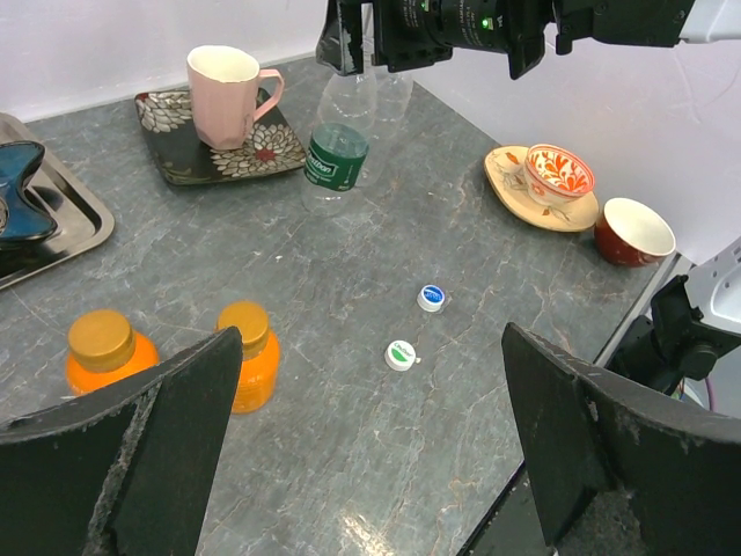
In the frame, the blue-and-white bottle cap located at (431,298) relative to the orange bottle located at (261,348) is on the right.
the depth move for the orange bottle to reach the blue-and-white bottle cap located at (431,298), relative to the camera, is farther
